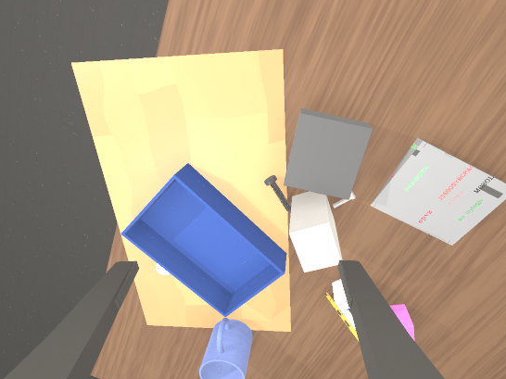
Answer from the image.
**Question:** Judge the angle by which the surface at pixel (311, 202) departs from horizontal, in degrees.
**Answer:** 90

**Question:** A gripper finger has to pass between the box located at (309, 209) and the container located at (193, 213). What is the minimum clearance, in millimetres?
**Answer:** 52

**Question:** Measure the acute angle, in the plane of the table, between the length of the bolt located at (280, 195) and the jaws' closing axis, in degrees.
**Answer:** 57

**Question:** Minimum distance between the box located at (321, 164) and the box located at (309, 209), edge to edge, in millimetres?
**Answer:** 5

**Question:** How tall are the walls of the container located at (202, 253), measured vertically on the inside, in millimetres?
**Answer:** 49

